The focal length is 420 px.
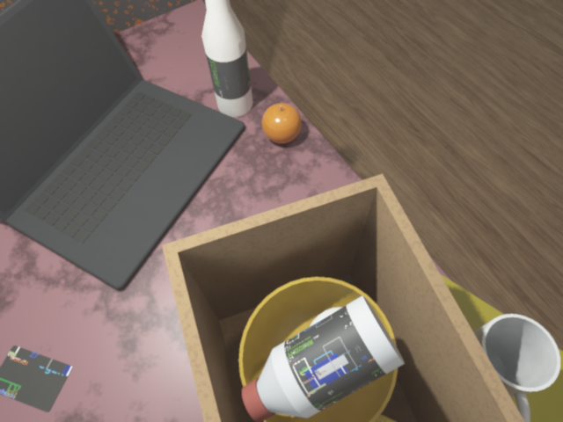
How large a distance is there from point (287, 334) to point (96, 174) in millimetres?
401

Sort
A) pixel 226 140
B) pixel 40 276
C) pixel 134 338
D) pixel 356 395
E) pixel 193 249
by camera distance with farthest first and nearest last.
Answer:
pixel 226 140
pixel 40 276
pixel 134 338
pixel 356 395
pixel 193 249

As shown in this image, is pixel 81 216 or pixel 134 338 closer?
pixel 134 338

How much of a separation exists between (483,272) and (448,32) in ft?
3.503

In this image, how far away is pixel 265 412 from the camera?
32.3 cm

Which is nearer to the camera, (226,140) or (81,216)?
(81,216)

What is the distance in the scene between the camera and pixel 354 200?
376 millimetres

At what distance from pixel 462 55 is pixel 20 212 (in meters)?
1.677

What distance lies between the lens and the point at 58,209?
0.610m

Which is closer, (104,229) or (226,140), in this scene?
(104,229)

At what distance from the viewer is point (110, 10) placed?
77.5 cm

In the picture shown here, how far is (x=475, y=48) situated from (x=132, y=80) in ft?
4.962

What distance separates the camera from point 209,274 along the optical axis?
1.327 feet

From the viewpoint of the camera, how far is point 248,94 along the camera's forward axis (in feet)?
2.233

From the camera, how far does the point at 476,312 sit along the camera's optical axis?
53.3 centimetres

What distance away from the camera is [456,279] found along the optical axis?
1.252 m

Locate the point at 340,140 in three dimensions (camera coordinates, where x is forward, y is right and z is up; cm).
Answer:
(151.4, 21.3, 25.4)

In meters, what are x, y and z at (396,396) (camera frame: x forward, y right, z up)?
(0.486, 0.132, -0.213)

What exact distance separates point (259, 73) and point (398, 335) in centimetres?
51.2

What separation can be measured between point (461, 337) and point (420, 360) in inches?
4.16

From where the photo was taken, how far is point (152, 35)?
80.8cm

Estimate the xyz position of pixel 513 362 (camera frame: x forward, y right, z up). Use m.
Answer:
(0.477, 0.262, -0.171)

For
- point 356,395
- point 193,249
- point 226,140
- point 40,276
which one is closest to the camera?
point 193,249
